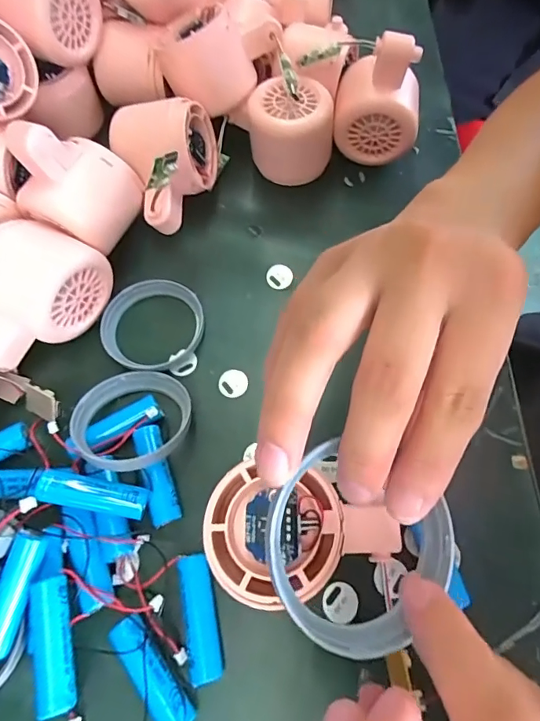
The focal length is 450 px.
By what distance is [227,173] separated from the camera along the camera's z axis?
324 millimetres

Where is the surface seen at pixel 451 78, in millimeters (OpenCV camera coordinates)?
(250, -389, 575)

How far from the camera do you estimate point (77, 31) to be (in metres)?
0.283

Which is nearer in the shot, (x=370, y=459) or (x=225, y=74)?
(x=370, y=459)

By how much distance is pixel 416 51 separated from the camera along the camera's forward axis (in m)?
0.260

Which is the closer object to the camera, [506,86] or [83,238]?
[83,238]

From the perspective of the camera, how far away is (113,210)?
0.876ft

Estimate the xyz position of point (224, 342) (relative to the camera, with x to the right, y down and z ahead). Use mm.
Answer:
(-28, -13, 283)

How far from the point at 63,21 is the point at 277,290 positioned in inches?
8.42

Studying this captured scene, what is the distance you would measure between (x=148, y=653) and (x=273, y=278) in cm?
20.2

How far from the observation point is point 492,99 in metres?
0.577

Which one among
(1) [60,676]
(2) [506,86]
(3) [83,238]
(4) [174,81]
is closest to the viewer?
(1) [60,676]

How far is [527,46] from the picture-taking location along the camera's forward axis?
527mm

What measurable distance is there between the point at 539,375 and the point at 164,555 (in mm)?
278

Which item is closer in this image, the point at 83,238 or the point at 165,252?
the point at 83,238

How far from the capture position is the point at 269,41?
0.287m

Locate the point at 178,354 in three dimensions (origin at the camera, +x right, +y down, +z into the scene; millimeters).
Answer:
(-54, -5, 278)

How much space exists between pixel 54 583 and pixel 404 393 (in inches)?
7.05

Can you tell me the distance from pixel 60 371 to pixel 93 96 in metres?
0.202

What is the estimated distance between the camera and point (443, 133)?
335mm

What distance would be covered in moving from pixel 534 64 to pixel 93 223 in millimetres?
609

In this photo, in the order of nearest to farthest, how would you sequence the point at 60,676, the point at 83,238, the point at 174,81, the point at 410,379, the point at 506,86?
the point at 410,379 → the point at 60,676 → the point at 83,238 → the point at 174,81 → the point at 506,86

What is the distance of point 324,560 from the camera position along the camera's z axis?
0.187 meters
